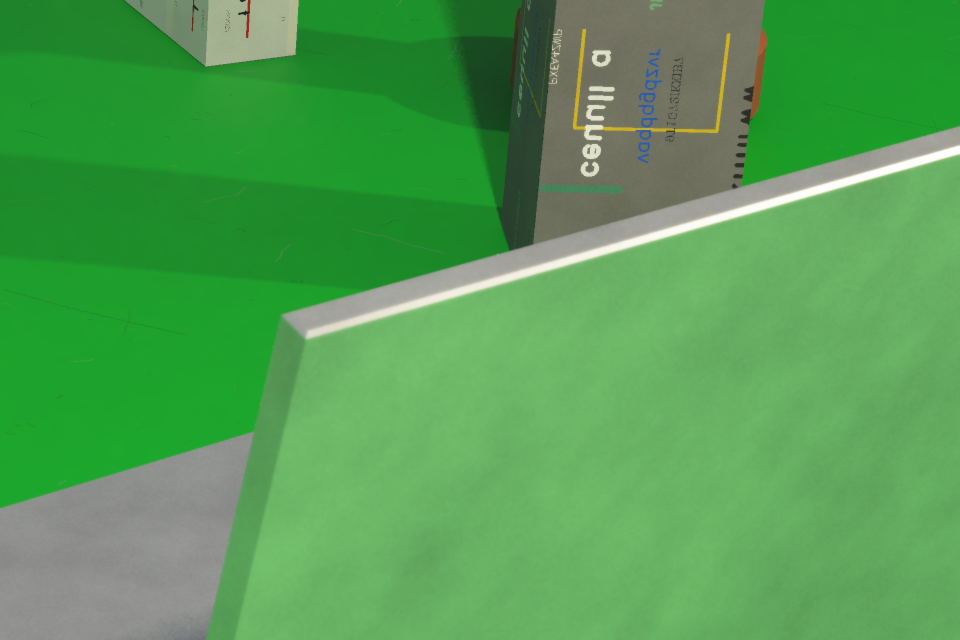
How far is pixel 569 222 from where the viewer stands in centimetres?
114.2

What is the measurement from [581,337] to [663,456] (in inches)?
2.26

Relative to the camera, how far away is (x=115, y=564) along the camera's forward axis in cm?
94.7

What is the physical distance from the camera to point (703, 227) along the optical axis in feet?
2.21

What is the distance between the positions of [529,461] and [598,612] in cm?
6.7

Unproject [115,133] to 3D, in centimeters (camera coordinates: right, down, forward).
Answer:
(-13.9, -7.1, 126.2)

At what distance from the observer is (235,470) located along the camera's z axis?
1.00 metres

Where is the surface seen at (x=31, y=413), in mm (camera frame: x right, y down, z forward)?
(-143, 30, 1052)

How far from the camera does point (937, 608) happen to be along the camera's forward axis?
2.769 feet

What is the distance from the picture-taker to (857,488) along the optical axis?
0.78 meters

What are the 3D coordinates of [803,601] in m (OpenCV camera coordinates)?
(0.078, 0.068, 0.796)

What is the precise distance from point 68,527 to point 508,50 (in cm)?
46.4

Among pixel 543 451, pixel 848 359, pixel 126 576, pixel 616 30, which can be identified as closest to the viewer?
pixel 543 451

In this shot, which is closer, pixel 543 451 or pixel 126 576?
pixel 543 451

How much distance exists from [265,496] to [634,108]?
513 mm

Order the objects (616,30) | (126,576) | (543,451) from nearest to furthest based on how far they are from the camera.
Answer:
1. (543,451)
2. (126,576)
3. (616,30)

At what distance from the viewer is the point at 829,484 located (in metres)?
0.77

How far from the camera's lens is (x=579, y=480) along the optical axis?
2.295 feet

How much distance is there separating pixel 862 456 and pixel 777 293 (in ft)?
0.26

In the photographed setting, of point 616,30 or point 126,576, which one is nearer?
point 126,576

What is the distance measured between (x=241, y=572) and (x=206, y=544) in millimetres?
318

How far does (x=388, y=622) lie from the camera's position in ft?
2.25

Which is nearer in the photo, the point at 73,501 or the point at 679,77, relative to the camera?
the point at 73,501
